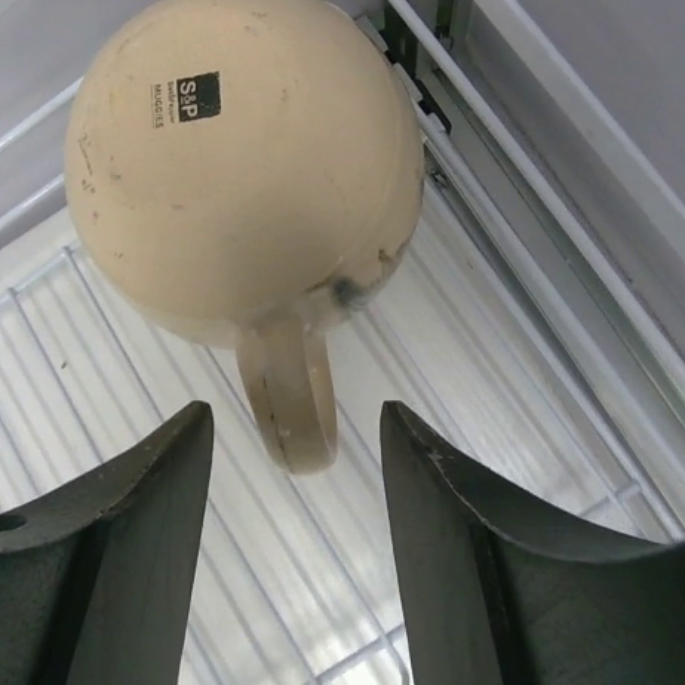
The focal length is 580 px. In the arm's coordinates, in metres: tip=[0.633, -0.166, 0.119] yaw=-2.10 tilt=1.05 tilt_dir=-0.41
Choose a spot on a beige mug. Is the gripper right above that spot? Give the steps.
Beige mug: pixel (237, 151)
Going straight down, the gripper lands at: (295, 412)
Error right in the image ≈ -0.008 m
Error up in the image ≈ 0.057 m
Image right, in the arm's axes = (cos(yaw), sin(yaw)) = (cos(-2.10), sin(-2.10)) = (-0.505, -0.863)
Image up, in the arm's axes = (-sin(yaw), cos(yaw)) = (0.863, -0.505)
Move = error right × image right + error up × image up = -0.008 × (-0.505, -0.863) + 0.057 × (0.863, -0.505) = (0.053, -0.022) m
New position = tip + move = (0.633, -0.166) + (0.053, -0.022) = (0.686, -0.188) m
Length of the move = √(0.053² + (-0.022)²) = 0.057 m
Lined up (within 0.02 m)? 0.057 ≥ 0.02, so no
